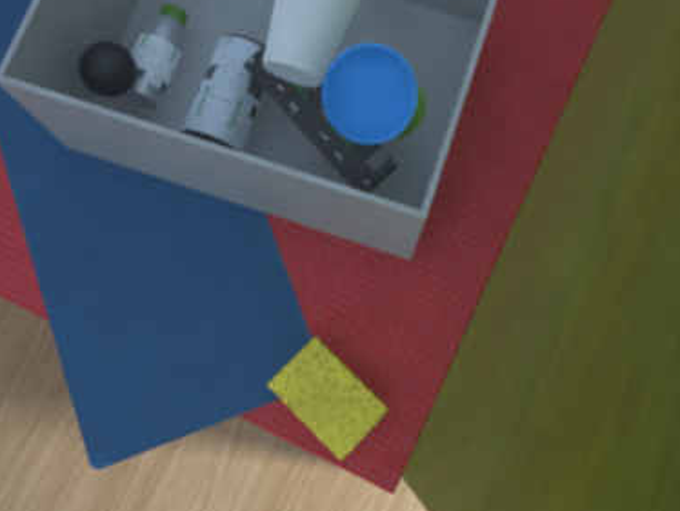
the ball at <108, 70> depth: 71.7 cm
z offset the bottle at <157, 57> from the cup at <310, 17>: 12.7 cm
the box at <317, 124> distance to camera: 70.7 cm
